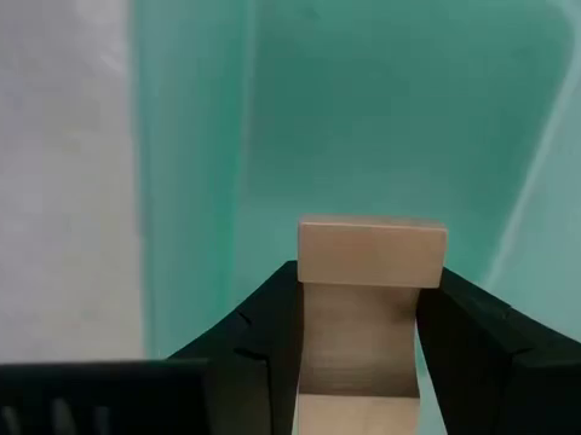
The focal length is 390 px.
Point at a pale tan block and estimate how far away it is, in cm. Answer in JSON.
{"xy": [370, 256], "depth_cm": 8.3}
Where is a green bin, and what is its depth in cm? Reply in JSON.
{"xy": [406, 109], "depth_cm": 14.5}
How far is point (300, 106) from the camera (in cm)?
14.6
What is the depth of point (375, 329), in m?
0.10
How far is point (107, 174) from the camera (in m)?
0.16
